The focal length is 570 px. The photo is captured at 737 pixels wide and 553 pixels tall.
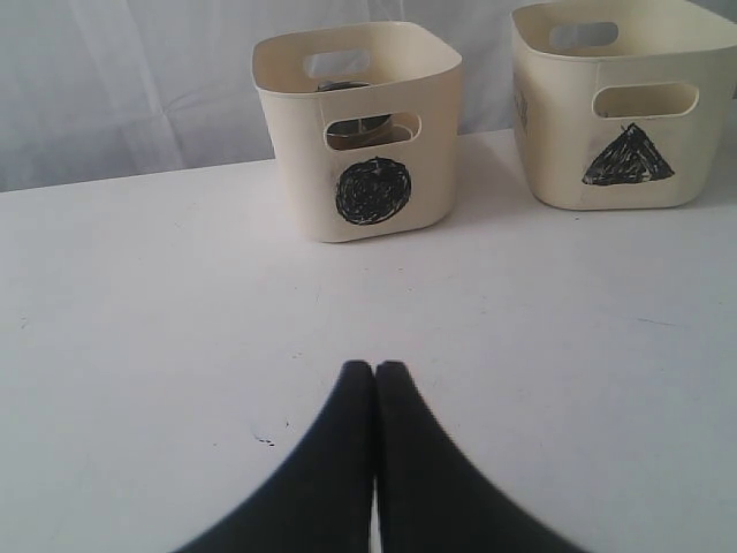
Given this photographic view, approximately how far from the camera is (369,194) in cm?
49.2

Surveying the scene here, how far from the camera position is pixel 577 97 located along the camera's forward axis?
0.458 metres

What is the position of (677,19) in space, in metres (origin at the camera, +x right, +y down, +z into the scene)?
(0.311, -0.232, 0.572)

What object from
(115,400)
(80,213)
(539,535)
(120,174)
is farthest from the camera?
(120,174)

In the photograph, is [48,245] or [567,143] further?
[48,245]

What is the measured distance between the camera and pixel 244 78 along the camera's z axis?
732 millimetres

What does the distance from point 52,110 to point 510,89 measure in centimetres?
59.8

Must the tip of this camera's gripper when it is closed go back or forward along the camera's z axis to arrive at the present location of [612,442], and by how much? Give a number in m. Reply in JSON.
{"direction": "forward", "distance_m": 0.195}

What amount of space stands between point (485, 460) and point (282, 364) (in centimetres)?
15.2

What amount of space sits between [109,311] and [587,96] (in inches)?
16.73

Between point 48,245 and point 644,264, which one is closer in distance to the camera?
point 644,264

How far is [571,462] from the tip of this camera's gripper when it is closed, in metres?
0.230

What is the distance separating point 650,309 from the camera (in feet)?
1.341

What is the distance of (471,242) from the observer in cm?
50.8

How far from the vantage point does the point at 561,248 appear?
48.7 cm

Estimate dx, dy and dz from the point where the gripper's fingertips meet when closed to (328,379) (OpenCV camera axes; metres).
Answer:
(-0.027, 0.053, 0.256)

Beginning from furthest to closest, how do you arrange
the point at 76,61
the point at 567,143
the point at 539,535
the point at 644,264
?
the point at 76,61
the point at 567,143
the point at 644,264
the point at 539,535

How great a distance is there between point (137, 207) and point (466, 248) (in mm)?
371

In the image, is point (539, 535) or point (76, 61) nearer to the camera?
point (539, 535)

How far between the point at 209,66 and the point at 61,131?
0.712ft

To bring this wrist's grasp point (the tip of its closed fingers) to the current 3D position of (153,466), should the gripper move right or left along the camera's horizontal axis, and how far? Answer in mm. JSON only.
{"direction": "left", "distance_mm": 124}

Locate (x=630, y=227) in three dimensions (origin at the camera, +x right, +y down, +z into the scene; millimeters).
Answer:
(233, -21, 503)

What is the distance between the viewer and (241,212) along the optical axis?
601 millimetres

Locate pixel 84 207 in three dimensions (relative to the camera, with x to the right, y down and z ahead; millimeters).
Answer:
(-319, -49, 646)

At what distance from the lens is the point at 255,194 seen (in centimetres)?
63.7

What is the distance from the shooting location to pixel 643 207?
51.6 centimetres

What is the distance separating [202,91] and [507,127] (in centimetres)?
41.3
